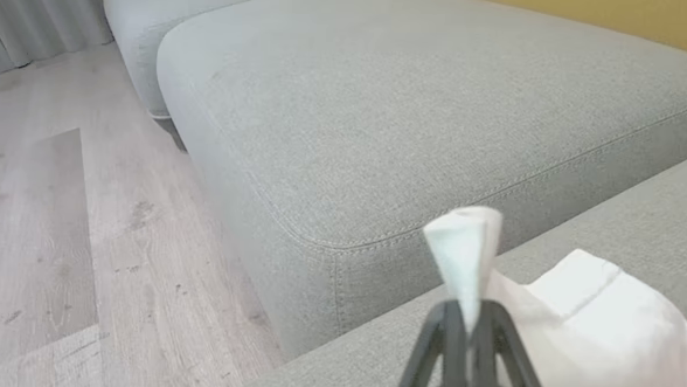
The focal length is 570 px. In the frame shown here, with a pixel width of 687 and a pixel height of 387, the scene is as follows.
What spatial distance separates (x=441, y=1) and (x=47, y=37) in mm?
2730

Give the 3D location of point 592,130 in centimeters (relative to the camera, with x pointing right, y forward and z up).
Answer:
(23.9, 53.0, 6.4)

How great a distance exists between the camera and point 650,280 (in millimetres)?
281

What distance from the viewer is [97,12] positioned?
10.632ft

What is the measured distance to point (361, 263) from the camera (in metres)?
0.475

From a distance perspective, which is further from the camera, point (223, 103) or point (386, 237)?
point (223, 103)

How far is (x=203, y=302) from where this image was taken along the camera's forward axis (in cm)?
105.3

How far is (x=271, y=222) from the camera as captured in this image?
0.564m

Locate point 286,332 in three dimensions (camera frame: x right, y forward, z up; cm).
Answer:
(-5.4, 55.9, -13.4)

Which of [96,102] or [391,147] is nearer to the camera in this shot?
[391,147]

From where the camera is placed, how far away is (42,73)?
9.776ft

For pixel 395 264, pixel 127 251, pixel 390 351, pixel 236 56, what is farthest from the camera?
pixel 127 251

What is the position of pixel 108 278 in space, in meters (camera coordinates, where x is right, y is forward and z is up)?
(-0.450, 1.204, -0.171)

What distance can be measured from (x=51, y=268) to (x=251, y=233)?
839 mm

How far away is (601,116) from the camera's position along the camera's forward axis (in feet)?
1.777

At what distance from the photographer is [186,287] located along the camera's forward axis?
110.7 centimetres

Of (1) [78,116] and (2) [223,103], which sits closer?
(2) [223,103]

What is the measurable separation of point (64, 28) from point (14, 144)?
1.324 metres

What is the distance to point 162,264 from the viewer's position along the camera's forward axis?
1202 mm

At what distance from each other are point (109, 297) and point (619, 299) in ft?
3.669

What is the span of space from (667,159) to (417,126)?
10.02 inches

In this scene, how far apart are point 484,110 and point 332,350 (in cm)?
33.8

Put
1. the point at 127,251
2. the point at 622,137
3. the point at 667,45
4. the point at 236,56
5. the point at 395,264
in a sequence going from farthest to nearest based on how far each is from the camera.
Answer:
the point at 127,251, the point at 236,56, the point at 667,45, the point at 622,137, the point at 395,264
